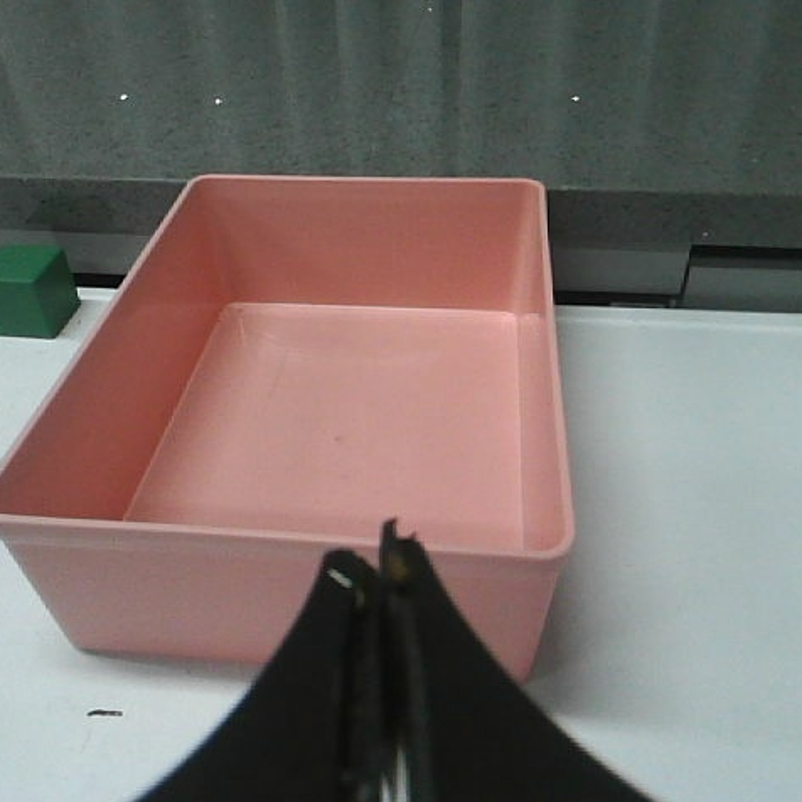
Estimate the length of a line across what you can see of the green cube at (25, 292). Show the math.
True size ~ 6.7 cm
Edge pixels: (25, 245), (25, 336)
Size in the image = 336 - 245 = 91 px
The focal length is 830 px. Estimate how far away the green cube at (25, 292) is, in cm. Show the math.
Distance from the camera = focal length * true size / size in the image = 830 * 6.7 / 91 = 61.1 cm
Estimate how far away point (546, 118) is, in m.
0.648
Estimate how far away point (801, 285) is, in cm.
58.7
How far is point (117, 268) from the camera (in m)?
0.650
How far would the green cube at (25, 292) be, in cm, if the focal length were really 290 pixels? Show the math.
Distance from the camera = focal length * true size / size in the image = 290 * 6.7 / 91 = 21.4 cm
